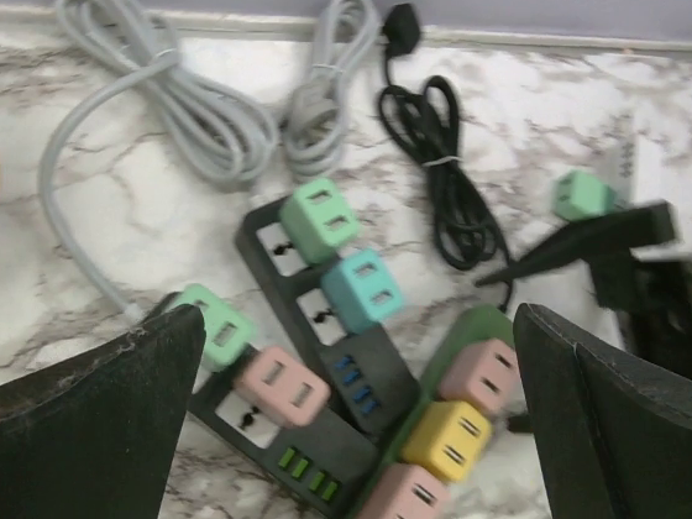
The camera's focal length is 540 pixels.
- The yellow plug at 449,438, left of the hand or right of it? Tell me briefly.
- Right, judging by the image.
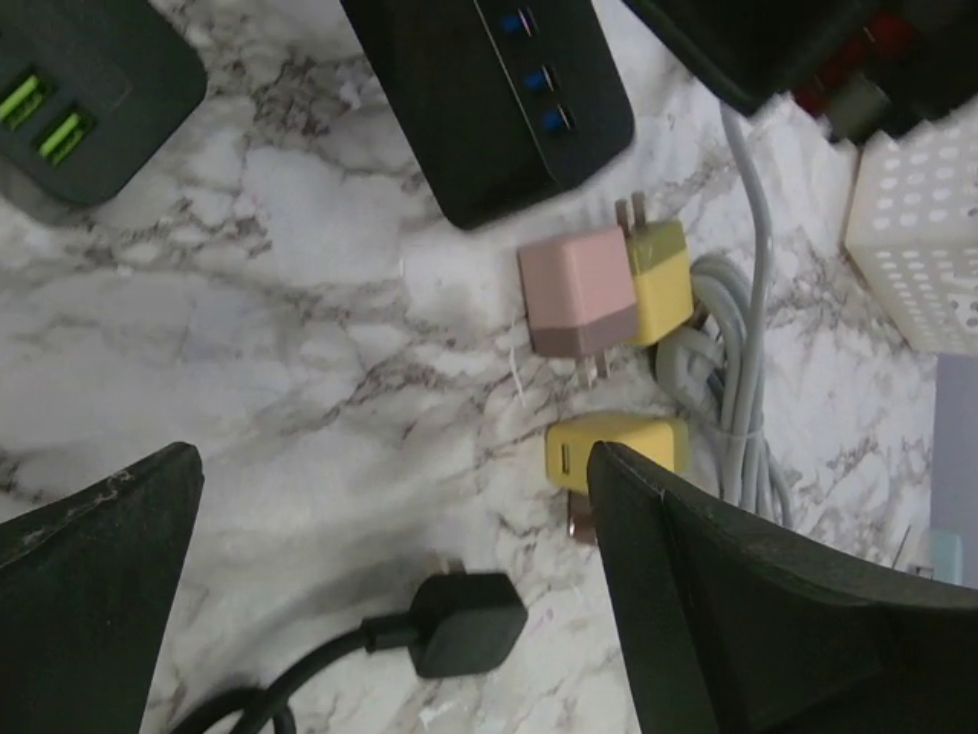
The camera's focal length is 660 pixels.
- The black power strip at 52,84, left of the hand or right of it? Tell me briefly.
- Left, judging by the image.
